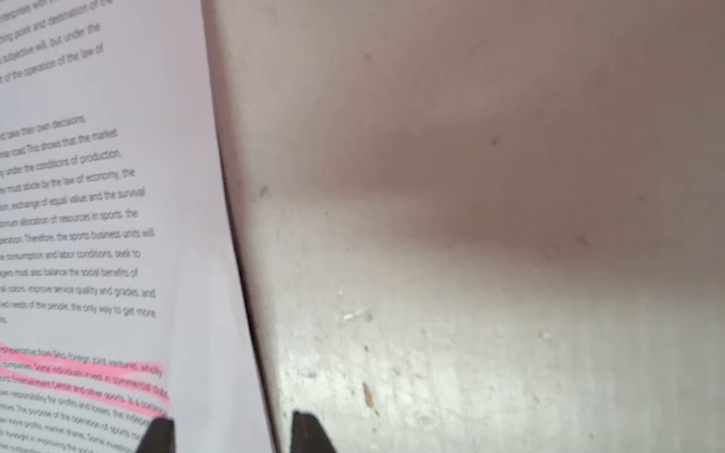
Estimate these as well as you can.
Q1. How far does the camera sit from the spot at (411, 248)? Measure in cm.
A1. About 13.2 cm.

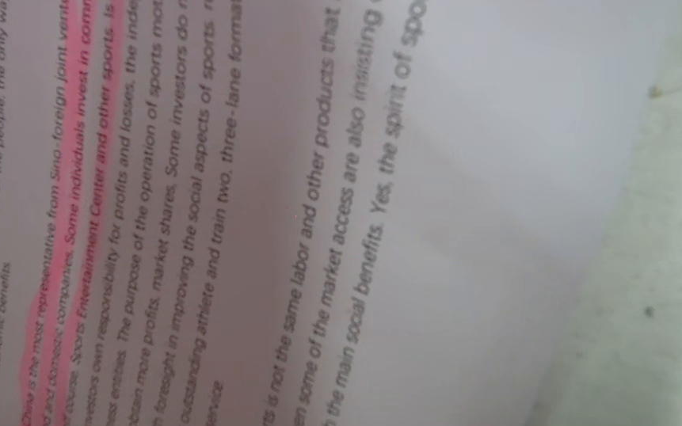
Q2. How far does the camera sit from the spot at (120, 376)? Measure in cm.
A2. About 12.4 cm.

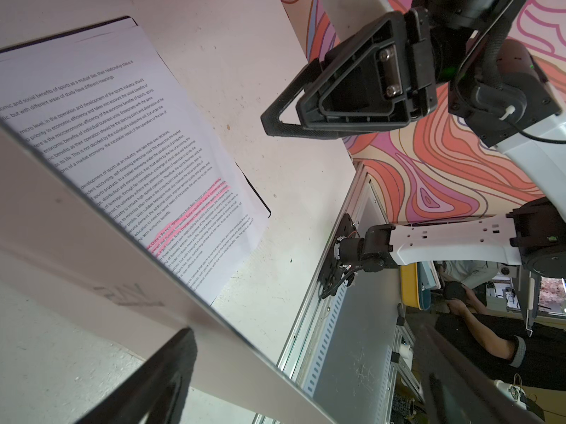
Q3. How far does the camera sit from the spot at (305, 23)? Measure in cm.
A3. About 56.8 cm.

